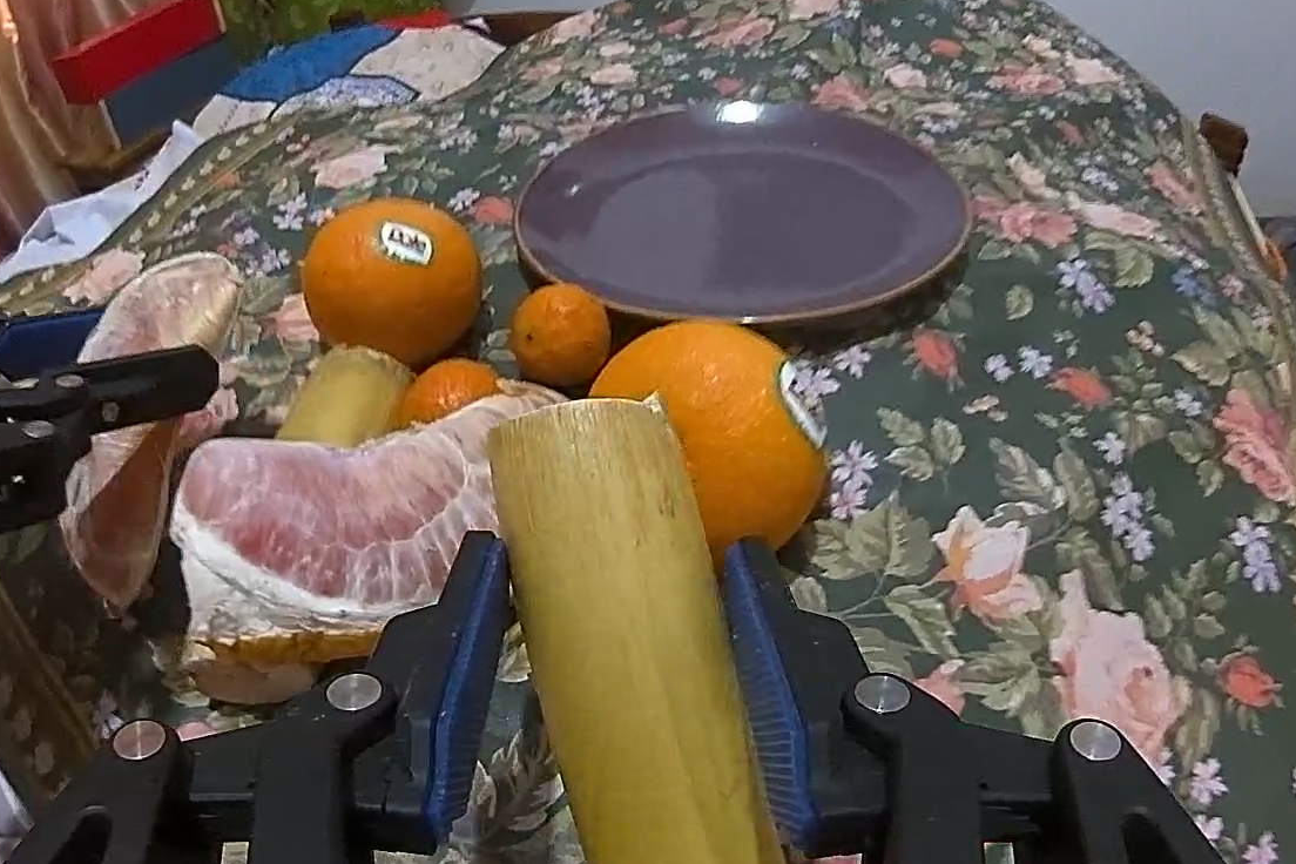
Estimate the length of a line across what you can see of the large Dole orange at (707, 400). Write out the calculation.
Actual size ≈ 5.8 cm
Edge pixels: (653, 329), (802, 523)
Size in the image = √((802 − 653)² + (523 − 329)²) = 245 px
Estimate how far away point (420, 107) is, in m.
0.447
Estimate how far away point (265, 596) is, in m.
0.134
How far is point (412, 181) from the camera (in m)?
0.356
